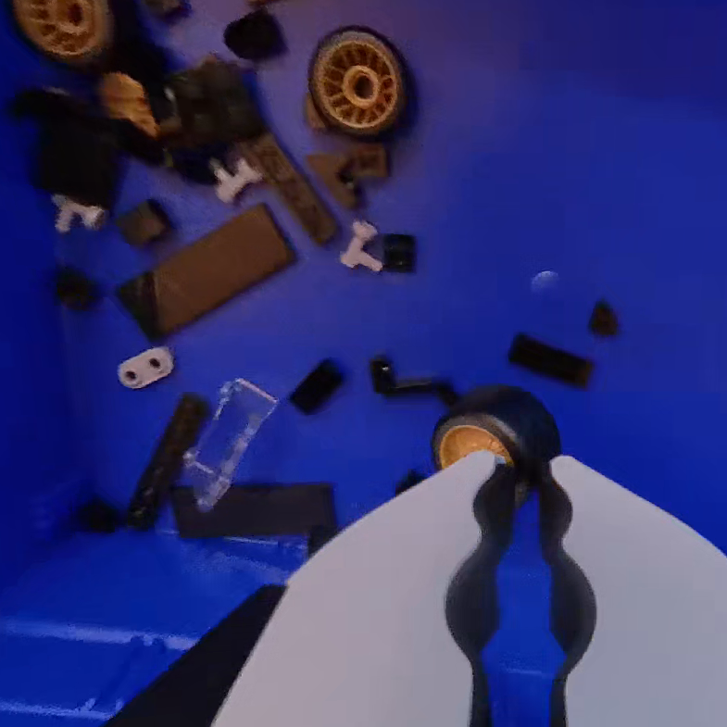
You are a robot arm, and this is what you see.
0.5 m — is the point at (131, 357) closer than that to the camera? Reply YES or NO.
YES.
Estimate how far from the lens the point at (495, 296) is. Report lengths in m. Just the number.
0.214
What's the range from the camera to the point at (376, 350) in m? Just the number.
0.223
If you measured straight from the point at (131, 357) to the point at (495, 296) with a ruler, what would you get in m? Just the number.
0.104
